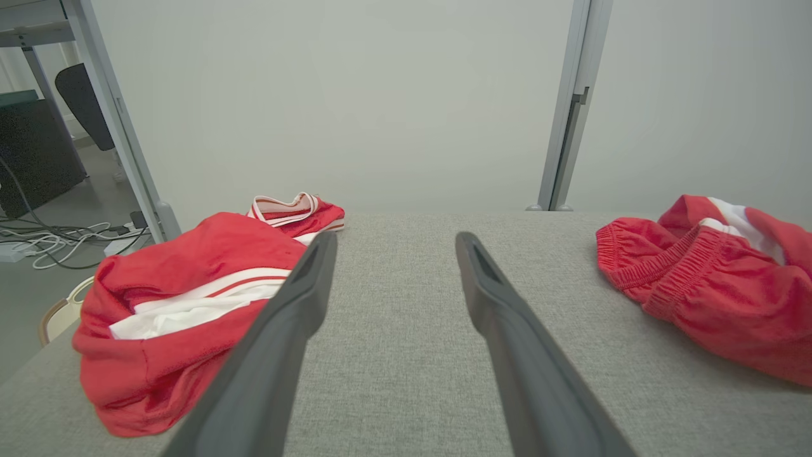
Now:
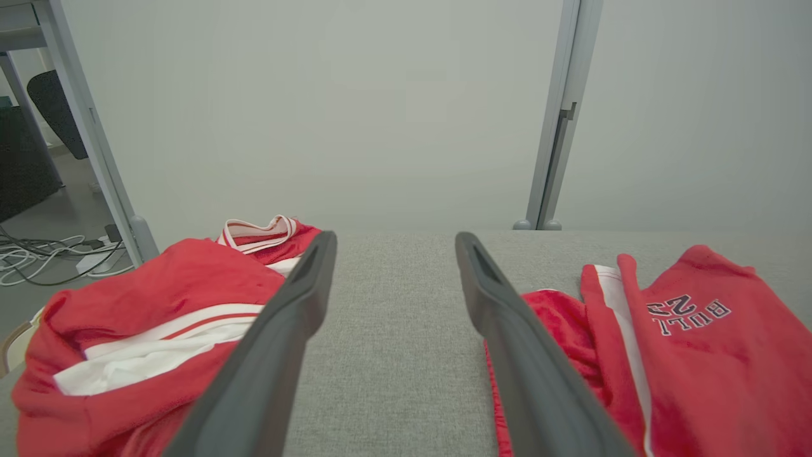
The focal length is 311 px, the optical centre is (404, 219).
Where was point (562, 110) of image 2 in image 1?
[574, 95]
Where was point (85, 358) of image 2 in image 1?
[134, 313]
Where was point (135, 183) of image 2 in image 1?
[160, 170]
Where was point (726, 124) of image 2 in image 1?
[740, 108]
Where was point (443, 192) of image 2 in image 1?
[455, 176]
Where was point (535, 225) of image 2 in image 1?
[547, 207]
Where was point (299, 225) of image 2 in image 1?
[321, 202]
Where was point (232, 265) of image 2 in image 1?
[262, 235]
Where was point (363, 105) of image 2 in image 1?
[377, 91]
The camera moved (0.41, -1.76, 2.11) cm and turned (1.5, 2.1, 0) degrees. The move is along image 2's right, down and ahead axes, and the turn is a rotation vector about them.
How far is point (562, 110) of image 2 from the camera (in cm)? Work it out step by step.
In image 1: (574, 95)
Lens distortion: small
Corrected for the turn = (574, 95) rotated by (-1.5, -2.1, 0) degrees = (558, 107)
Disparity in x = 558 − 562 = -4 px, too small to triangulate
Depth ≈ 62.9 cm
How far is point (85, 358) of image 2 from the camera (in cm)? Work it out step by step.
In image 1: (134, 313)
Lens distortion: too large to triangulate
Depth ≈ 20.8 cm
